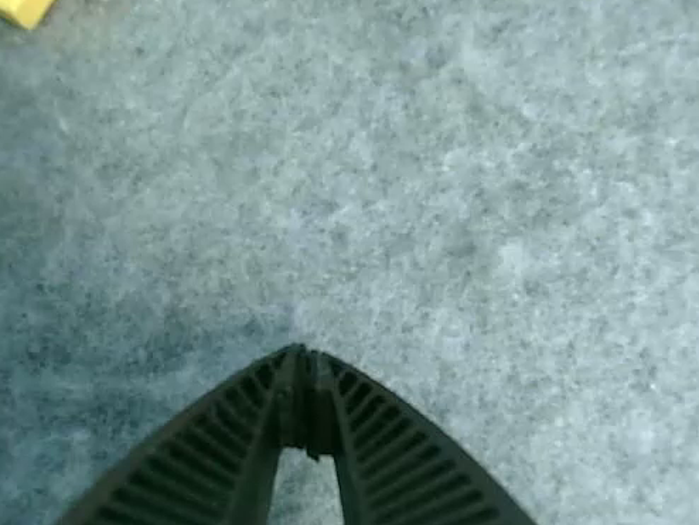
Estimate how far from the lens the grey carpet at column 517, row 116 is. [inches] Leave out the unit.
6
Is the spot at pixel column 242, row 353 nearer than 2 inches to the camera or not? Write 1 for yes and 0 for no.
0
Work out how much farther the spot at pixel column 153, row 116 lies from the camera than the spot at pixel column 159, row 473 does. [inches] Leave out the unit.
2
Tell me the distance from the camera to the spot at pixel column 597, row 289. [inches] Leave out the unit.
5
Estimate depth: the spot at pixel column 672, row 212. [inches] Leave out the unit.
5
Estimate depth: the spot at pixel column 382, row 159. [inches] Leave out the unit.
6
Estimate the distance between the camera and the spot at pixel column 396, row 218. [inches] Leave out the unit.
5
